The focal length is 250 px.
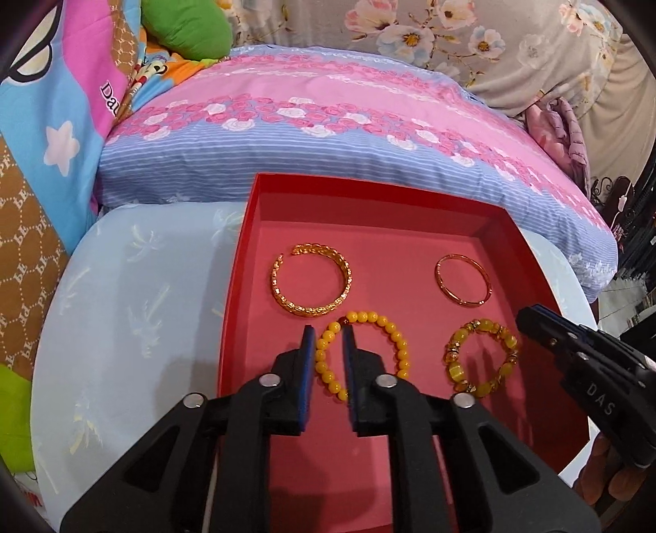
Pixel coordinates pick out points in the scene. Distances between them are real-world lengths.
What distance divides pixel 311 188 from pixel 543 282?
0.697ft

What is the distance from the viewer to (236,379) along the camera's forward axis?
114mm

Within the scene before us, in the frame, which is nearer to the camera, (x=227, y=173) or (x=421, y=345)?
(x=421, y=345)

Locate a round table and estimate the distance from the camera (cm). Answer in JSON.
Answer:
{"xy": [123, 328], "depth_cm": 13.2}

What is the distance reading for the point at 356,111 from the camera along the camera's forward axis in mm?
315

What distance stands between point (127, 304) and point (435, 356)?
0.229 meters

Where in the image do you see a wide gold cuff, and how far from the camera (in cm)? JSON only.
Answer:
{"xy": [312, 285], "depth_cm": 17.8}

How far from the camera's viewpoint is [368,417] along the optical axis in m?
0.063

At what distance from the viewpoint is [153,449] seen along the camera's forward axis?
3.9 cm

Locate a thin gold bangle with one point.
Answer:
(463, 285)

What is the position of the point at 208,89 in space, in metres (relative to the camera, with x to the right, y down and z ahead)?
(-0.203, -0.298, 0.314)

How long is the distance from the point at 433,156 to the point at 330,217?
0.558ft

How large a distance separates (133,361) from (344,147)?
0.880 feet

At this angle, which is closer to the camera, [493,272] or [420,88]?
[493,272]

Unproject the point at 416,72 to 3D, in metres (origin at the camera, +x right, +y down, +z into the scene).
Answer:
(0.312, -0.683, 0.654)

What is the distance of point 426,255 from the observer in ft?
0.696

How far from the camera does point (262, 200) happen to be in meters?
0.188

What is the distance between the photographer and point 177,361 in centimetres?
13.1

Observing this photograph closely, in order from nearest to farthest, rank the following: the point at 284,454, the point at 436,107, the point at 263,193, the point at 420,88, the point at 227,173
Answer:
the point at 284,454 → the point at 263,193 → the point at 227,173 → the point at 436,107 → the point at 420,88

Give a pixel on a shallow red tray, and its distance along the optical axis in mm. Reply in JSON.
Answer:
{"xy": [410, 213], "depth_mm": 211}

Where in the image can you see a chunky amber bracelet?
(482, 359)

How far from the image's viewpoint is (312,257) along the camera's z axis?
19.2 centimetres
